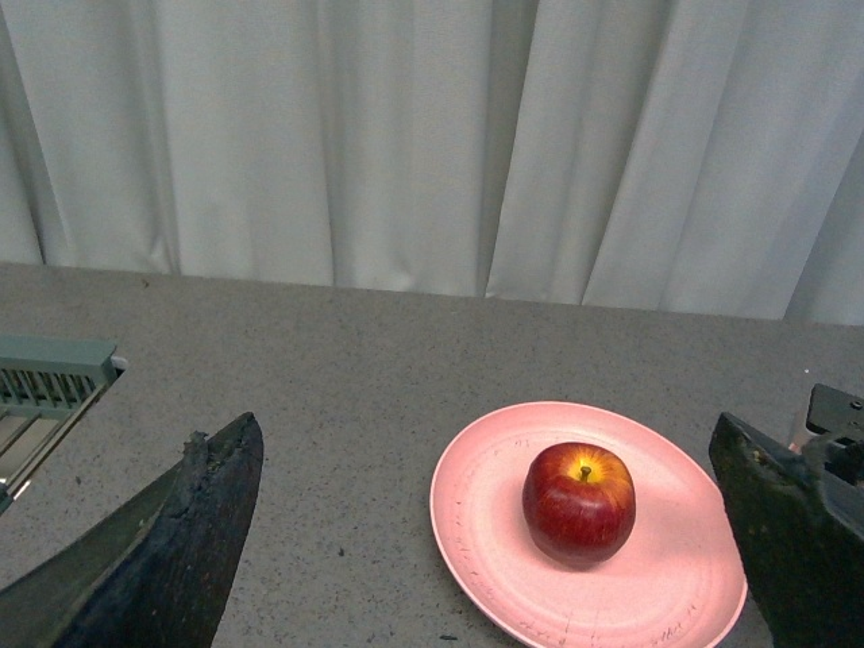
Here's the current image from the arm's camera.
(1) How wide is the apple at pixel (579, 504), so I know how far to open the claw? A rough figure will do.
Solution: 7 centimeters, roughly.
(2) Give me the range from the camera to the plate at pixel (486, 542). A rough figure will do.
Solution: Looks like 40 centimeters.
